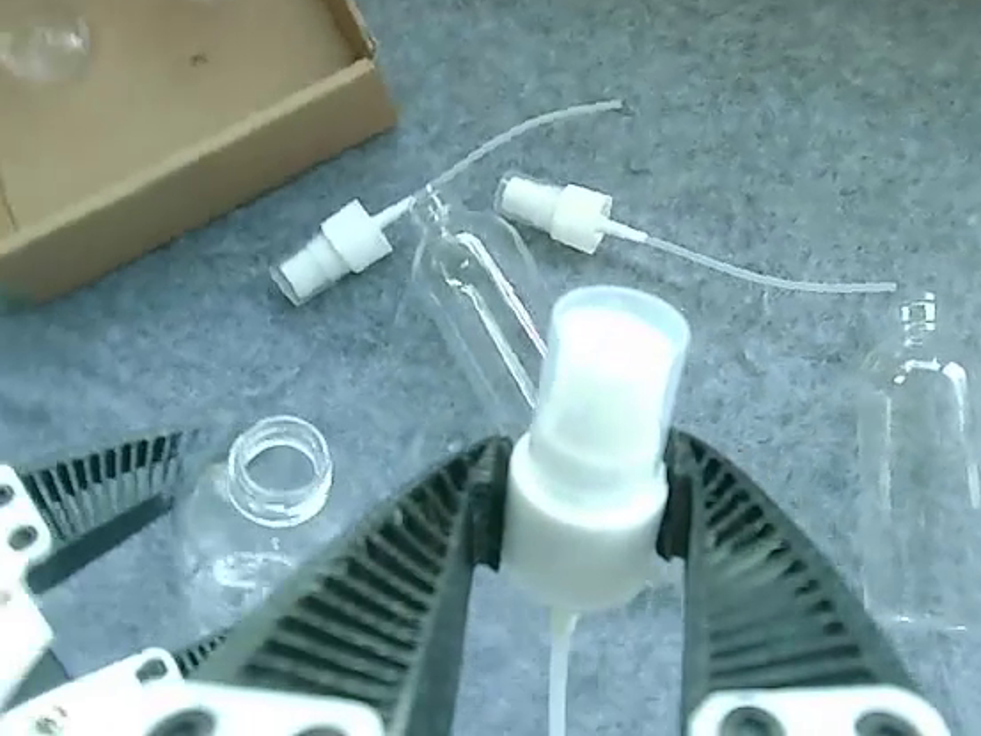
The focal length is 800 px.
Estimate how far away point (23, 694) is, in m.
0.149
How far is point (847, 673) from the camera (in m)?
0.081
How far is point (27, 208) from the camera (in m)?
0.313
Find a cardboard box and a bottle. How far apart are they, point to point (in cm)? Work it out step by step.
Cardboard box: pixel (203, 105), depth ≈ 32.6 cm
Bottle: pixel (474, 279), depth ≈ 30.5 cm
Gap across the image ≈ 13.4 cm
Depth gap = 32.6 − 30.5 = 2.1 cm
Distance = √(gap across the image² + depth gap²) = √(13.4² + 2.1²) = 13.6 cm
